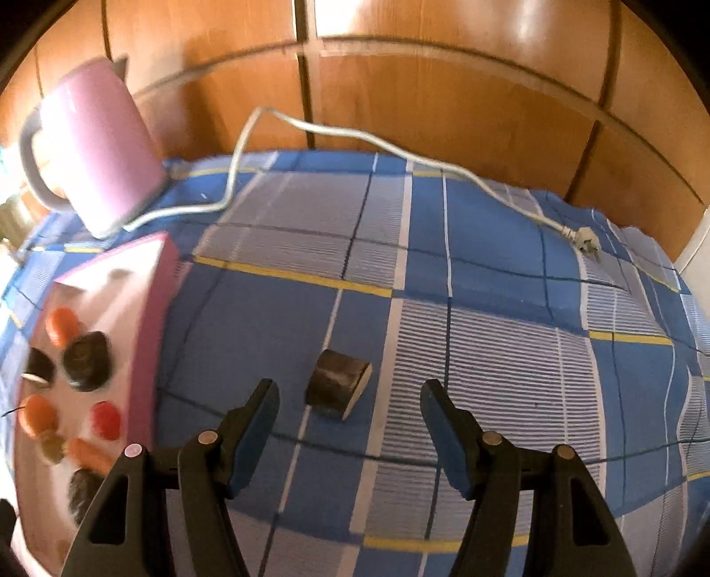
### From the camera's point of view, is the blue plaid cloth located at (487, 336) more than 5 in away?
yes

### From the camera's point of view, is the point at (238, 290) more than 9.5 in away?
no

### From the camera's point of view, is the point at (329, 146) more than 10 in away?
yes

